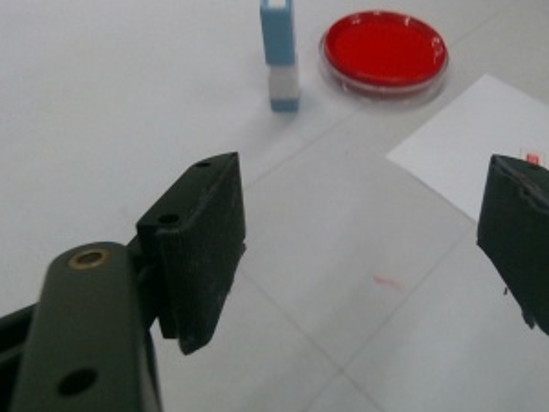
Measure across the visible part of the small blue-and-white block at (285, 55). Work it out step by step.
Real size ≈ 1.4 cm
Edge pixels: (266, 57), (296, 55)
Size in pixels = √((296 − 266)² + (57 − 55)²) = 30 px
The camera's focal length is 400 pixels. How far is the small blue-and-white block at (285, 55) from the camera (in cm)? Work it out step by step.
Distance = focal length × real size ÷ size in pixels = 400 × 1.4 ÷ 30 = 18.7 cm
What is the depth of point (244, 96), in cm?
23.1
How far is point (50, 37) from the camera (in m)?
0.255
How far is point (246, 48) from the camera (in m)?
0.258
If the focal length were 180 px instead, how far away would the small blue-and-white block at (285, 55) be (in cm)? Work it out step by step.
Distance = focal length × real size ÷ size in pixels = 180 × 1.4 ÷ 30 = 8.4 cm
